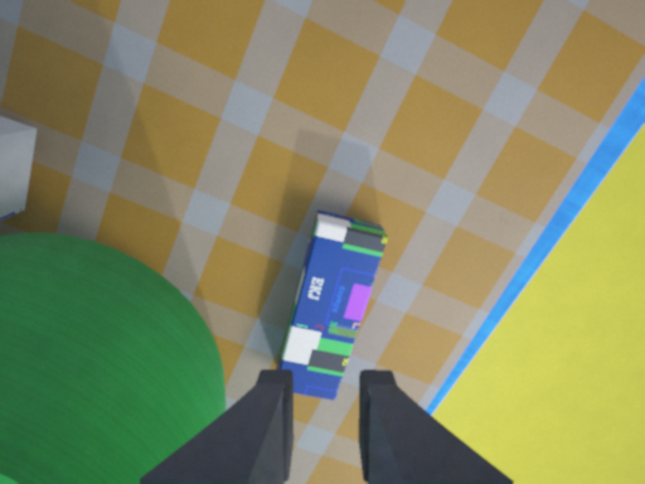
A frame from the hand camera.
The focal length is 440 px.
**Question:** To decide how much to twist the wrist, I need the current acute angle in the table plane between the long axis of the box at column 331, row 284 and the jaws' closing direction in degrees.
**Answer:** 75

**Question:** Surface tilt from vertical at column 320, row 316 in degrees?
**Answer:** 90

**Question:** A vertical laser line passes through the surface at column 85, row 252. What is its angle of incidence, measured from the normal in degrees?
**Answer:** 80

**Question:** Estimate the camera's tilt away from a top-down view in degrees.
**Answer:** 20

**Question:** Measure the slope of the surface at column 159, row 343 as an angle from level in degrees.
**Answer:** 85

